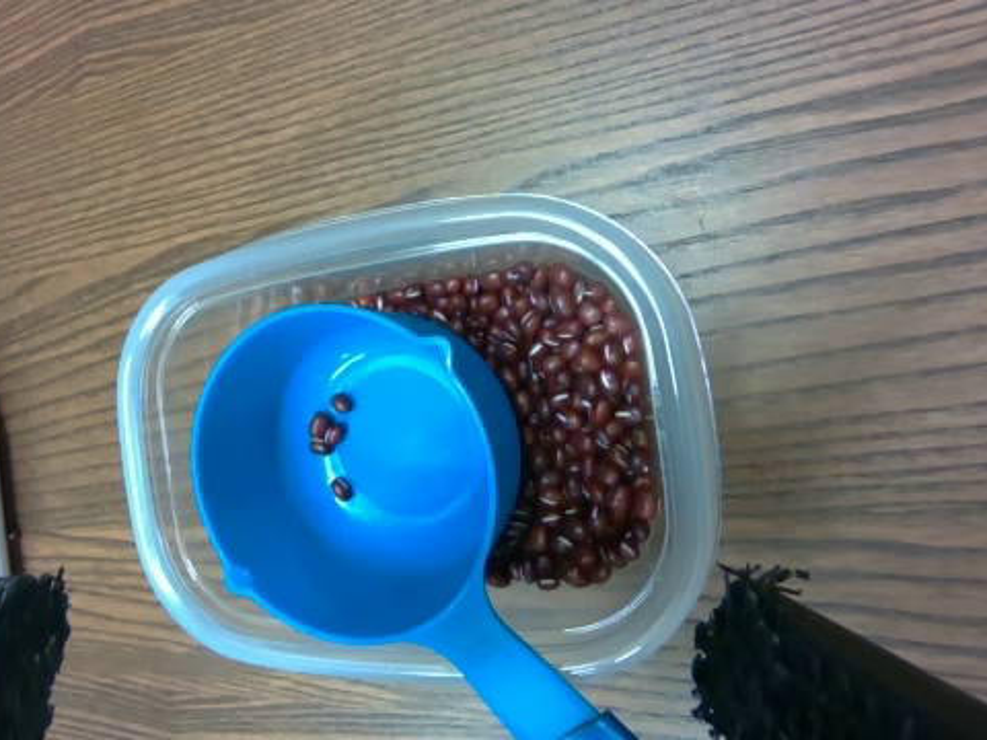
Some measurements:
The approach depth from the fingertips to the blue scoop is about 8.3 cm.
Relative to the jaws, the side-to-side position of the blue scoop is 1.0 cm left.
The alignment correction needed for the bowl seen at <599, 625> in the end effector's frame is 4.8 cm right and 4.9 cm down.
